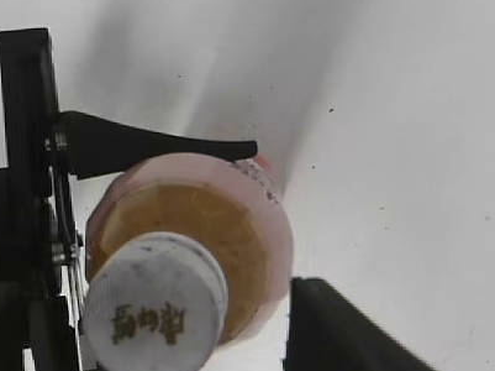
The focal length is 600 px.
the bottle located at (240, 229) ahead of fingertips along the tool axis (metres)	0.019
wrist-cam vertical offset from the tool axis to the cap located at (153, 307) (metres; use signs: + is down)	-0.015
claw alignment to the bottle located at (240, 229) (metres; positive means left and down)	(-0.019, -0.011)
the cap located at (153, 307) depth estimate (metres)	0.101
